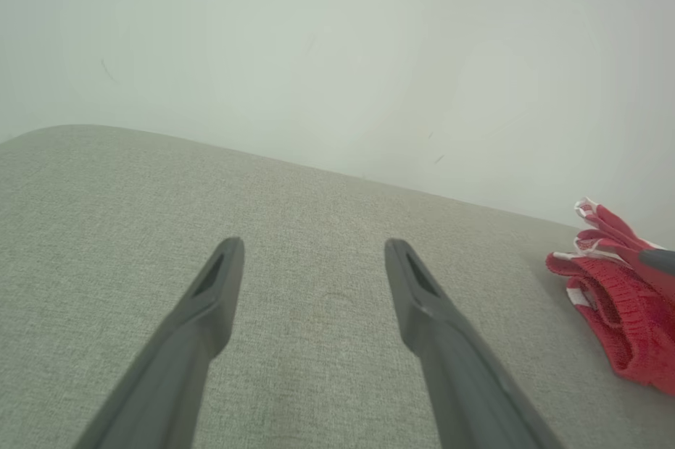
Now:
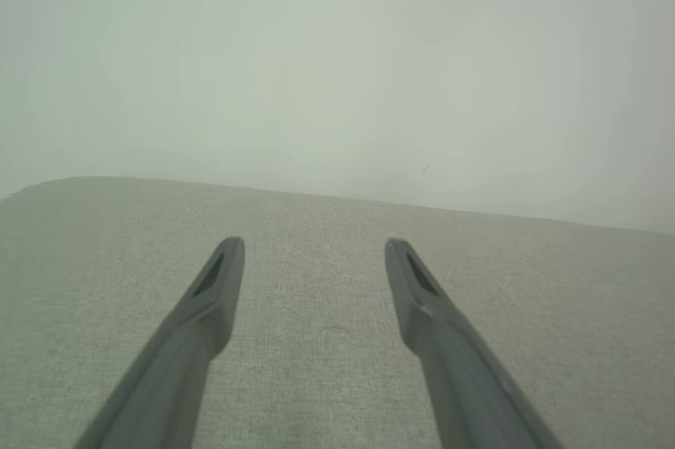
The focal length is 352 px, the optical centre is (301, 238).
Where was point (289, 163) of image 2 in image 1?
[303, 138]
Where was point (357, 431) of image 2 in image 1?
[352, 393]
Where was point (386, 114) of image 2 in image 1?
[407, 99]
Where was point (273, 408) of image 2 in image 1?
[270, 362]
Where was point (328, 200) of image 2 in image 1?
[340, 176]
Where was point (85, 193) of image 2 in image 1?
[96, 140]
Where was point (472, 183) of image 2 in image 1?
[483, 180]
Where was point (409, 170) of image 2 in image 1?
[422, 159]
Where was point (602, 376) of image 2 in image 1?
[596, 372]
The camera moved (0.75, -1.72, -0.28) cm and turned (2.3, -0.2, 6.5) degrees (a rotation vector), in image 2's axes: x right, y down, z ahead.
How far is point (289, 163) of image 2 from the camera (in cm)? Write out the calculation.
Same point in image 1: (303, 138)
Lens distortion: small
Without the rotation = (303, 138) rotated by (-2.3, 0.2, -6.5) degrees = (294, 153)
Parallax in y = 153 - 163 = -10 px
Pixels from centre = 153 - 238 = -85 px
Depth = (focal length · move down - pixels from centre · move ahead) / parallax = (352 · (-1.72) - (-85) · (-0.28)) / (-10) = (-605.44 - 23.8) / (-10) = -629.24 / (-10) = 62.9 cm
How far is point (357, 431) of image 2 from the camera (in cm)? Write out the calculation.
Same point in image 1: (352, 393)
Lens distortion: small
Without the rotation = (352, 393) rotated by (-2.3, 0.2, -6.5) degrees = (373, 403)
Parallax in y = 403 - 431 = -28 px
Pixels from centre = 403 - 238 = 165 px
Depth = (focal length · move down - pixels from centre · move ahead) / parallax = (352 · (-1.72) - 165 · (-0.28)) / (-28) = (-605.44 - (-46.2)) / (-28) = -559.24 / (-28) = 20.0 cm
